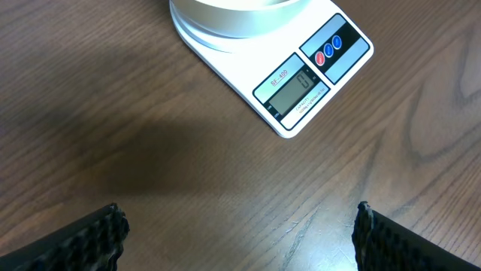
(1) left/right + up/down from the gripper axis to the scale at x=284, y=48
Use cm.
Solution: 4.4 to the right and 4.1 up
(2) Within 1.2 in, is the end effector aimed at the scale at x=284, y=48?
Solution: no
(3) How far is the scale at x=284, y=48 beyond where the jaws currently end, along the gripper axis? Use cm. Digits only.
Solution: 20.0
